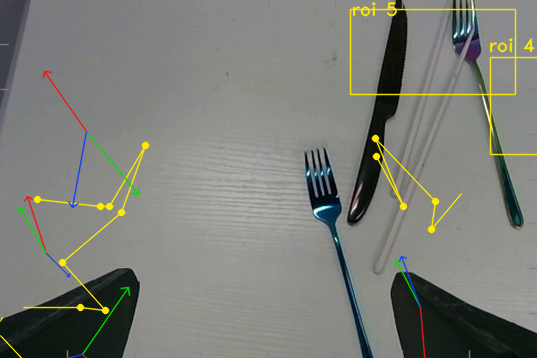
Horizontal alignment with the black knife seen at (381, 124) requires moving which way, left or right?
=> Right.
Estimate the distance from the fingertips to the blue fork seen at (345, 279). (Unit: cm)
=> 20.1 centimetres.
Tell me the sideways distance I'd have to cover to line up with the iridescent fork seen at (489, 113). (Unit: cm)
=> 18.2 centimetres to the right.
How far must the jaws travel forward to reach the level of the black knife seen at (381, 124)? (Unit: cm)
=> 21.9 centimetres.
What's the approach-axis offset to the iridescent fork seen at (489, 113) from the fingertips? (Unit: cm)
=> 22.7 centimetres.
